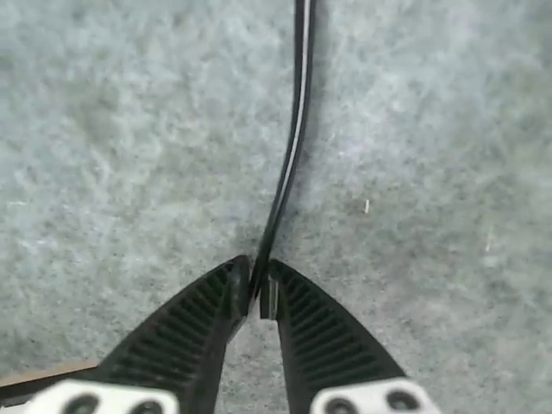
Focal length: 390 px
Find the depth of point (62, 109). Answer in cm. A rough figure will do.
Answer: The depth is 10 centimetres.
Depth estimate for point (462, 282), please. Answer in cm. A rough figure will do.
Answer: Looks like 12 centimetres.
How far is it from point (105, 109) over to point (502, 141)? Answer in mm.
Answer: Around 101 millimetres.
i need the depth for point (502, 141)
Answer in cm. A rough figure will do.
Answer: Around 10 centimetres.
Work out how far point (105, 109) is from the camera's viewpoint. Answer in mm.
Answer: The depth is 99 millimetres.
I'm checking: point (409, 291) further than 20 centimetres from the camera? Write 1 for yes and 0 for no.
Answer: 0
